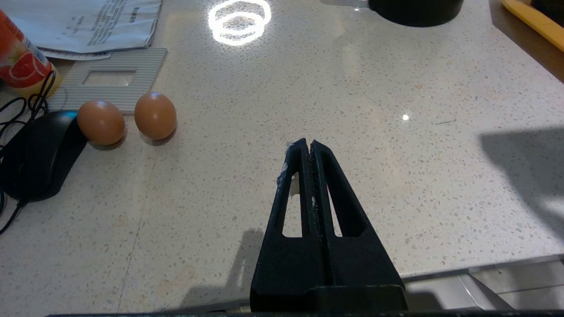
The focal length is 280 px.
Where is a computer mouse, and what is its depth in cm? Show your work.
Location: (42, 151)
Edge pixels: (14, 198), (64, 110)
Size in pixels = √((64 − 14)² + (198 − 110)²) = 101 px
Physical size ≈ 10.8 cm
Depth = focal length × physical size / size in pixels = 280 × 10.8 / 101 = 29.9 cm
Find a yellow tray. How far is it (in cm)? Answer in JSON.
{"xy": [545, 27], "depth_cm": 36.5}
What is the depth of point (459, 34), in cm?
39.4
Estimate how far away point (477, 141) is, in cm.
30.1
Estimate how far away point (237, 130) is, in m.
0.330
